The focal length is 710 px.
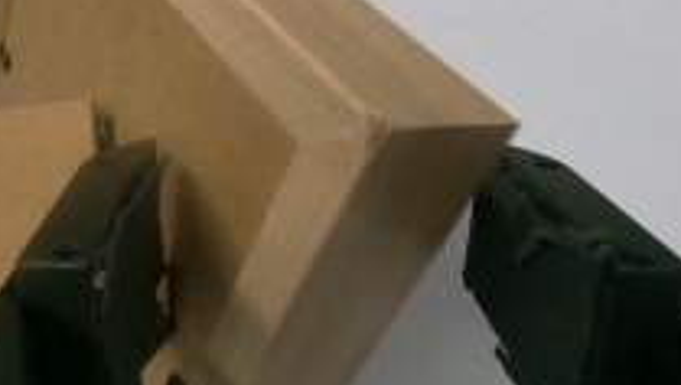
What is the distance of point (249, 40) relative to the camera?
2.96 inches

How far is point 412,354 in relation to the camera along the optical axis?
172 mm

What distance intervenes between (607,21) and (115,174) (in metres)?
0.191

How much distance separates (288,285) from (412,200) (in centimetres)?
1.5

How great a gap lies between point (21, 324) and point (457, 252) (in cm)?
13.7

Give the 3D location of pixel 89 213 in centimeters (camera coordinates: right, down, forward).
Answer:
(-2.7, 0.2, 7.5)

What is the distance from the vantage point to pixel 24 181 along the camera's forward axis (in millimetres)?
111

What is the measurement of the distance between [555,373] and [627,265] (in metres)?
0.015

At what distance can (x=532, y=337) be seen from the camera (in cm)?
8.3

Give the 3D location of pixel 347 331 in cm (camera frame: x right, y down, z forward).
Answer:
(0.0, 1.6, 8.6)

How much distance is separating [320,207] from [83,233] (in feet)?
0.081

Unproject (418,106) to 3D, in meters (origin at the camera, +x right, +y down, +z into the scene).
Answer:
(0.007, -0.008, 0.070)

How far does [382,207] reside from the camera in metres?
0.071

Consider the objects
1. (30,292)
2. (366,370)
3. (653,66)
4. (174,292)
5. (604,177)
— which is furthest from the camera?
(653,66)

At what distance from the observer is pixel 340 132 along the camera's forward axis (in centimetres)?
6.6

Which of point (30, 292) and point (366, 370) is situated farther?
point (366, 370)

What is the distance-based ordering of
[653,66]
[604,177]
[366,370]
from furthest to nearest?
[653,66] > [604,177] > [366,370]

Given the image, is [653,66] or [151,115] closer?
[151,115]

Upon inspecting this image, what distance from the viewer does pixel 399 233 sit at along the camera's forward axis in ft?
0.253

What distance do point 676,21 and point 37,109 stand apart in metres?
0.195

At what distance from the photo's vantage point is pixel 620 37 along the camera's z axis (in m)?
0.227

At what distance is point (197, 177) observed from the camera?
0.089 m

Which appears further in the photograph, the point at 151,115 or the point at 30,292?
the point at 151,115
